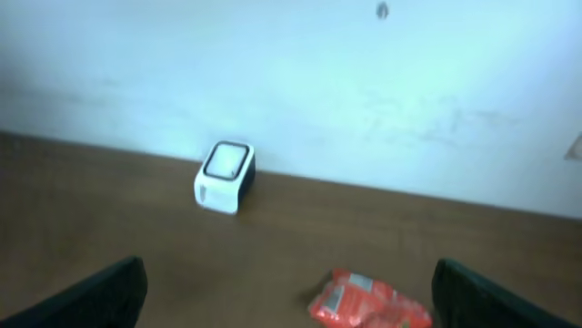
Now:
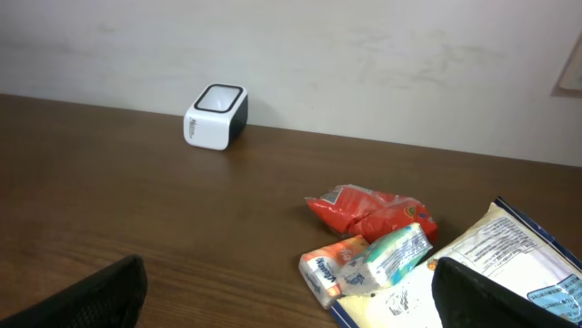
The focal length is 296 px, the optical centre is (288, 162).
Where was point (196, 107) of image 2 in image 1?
[206, 172]
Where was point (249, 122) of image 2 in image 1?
[258, 171]
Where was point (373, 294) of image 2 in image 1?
out of view
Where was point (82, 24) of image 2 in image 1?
[88, 77]
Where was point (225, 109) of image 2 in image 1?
[234, 175]
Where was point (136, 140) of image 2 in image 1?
[152, 200]
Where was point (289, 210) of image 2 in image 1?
[296, 297]
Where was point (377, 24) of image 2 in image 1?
[385, 88]
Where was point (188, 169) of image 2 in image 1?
[202, 242]
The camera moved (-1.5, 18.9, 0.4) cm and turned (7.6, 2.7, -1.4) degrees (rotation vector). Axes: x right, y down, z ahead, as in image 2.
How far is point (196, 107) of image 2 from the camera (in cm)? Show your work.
Match in image 1: (206, 172)
Lens distortion: small
Corrected for the turn = (206, 172) rotated by (-7.6, -2.7, 1.4) degrees = (189, 210)
Disparity in y = 210 - 107 = 103 px
Pixels from centre = 210 - 162 = 48 px
Depth = (focal length * move down - pixels from centre * move ahead) / disparity = (296 * 18.9 - 48 * 0.4) / 103 = (5594.4 - 19.2) / 103 = 5575.2 / 103 = 54.1 cm
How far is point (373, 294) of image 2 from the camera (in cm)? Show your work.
Match in image 1: out of view, so can't triangulate
Estimated depth ≈ 24.7 cm
